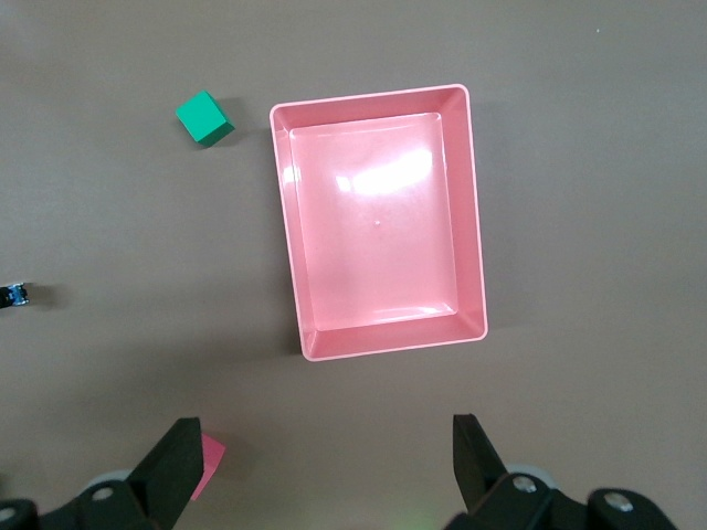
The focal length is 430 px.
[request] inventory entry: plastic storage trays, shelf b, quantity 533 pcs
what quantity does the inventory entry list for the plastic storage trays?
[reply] 533 pcs
[request] How far off is pixel [391, 207] from the pink tray near [475, 220]? In centimeters, please. Tell me briefly.
[reply] 13 cm
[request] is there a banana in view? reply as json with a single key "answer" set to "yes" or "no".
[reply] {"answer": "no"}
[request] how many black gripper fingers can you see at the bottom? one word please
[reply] two
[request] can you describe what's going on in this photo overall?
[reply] a camera looks down on a plain grey surface with an empty, shiny pink tray and a green block near it. a bit of something blue and black shows at the left edge, and a pink piece pokes out from behind one of the black gripper fingers at the bottom.
